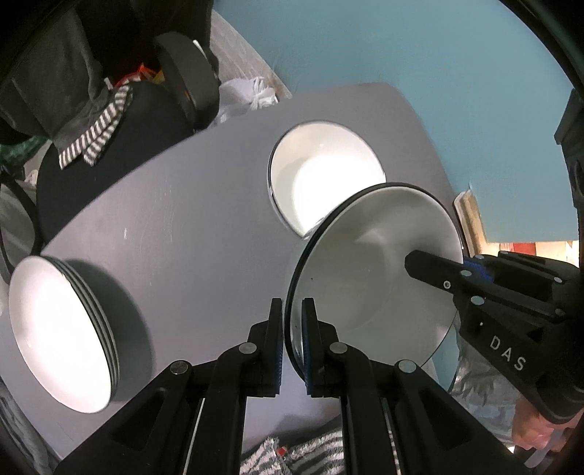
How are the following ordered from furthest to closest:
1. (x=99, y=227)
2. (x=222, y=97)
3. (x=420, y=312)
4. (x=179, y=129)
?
1. (x=222, y=97)
2. (x=179, y=129)
3. (x=99, y=227)
4. (x=420, y=312)

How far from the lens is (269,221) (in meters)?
0.179

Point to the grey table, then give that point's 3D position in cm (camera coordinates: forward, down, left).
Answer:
[183, 219], at (16.1, -2.0, 8.5)

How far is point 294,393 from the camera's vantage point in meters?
0.173

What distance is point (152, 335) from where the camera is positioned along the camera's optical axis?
148mm

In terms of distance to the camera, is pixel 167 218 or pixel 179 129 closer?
pixel 167 218

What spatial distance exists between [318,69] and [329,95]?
0.965ft

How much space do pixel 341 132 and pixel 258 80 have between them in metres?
0.550

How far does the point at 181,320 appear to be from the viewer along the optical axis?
6.14 inches

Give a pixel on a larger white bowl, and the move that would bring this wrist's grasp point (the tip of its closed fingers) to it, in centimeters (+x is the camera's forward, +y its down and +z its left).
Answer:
(325, 175), offset (5.9, -9.5, -2.9)

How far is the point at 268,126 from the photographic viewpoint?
184 mm

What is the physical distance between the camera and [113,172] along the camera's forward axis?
0.329m

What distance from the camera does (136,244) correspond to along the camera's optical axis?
150 millimetres

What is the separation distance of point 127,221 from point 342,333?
18.4cm

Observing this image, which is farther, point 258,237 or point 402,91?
point 402,91

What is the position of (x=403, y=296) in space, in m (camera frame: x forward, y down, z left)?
(0.128, 0.032, -0.070)

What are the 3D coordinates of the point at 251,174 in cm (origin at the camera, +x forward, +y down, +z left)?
(17.8, -5.8, 3.3)

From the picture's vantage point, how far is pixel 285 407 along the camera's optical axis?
169 millimetres

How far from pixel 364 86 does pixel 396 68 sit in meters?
0.127

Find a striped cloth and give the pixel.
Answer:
[95,135]
